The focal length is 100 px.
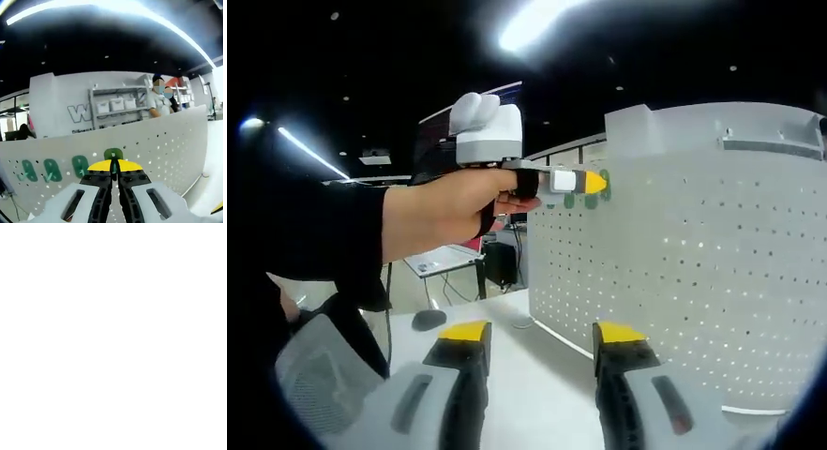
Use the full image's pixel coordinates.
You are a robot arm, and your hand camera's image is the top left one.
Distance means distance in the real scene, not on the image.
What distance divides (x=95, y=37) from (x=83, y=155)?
212.6 centimetres

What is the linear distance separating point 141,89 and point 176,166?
2.716m

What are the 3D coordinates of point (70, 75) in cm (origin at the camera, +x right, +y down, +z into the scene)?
(-115.1, -100.9, 250.7)

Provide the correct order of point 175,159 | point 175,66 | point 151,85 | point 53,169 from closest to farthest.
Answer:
point 53,169 < point 175,159 < point 151,85 < point 175,66

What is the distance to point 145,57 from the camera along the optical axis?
7.737 feet

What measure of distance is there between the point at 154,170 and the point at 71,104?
254.7 centimetres

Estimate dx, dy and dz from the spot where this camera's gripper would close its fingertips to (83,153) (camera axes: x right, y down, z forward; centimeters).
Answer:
(-4.2, 1.1, 1.5)

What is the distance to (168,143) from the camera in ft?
0.631

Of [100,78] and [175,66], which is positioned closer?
[100,78]

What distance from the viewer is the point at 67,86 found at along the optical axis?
96.46 inches

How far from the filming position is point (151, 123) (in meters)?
0.181

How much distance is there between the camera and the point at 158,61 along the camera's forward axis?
2.634m

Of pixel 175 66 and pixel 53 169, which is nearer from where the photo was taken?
pixel 53 169

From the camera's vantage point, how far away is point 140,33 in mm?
1559

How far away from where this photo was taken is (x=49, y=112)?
6.928ft

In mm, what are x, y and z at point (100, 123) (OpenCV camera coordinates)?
(-261, 306, 2443)

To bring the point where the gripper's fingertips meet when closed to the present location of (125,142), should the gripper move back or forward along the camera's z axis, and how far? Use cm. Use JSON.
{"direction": "forward", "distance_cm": 3.7}

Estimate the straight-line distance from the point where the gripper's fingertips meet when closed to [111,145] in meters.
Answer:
0.030

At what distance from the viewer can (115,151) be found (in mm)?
116

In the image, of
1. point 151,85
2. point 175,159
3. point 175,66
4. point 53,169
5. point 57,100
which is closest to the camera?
point 53,169

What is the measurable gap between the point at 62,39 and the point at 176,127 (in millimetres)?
2182

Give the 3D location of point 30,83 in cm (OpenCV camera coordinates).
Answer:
(-227.3, -78.8, 199.3)

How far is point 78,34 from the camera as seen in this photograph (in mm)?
1386

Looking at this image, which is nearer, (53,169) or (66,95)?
(53,169)

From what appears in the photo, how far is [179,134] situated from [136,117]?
2.615 meters

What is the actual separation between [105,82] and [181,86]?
363.1 cm

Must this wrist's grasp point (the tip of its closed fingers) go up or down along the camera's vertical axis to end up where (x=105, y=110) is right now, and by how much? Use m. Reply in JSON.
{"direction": "up", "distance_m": 0.078}
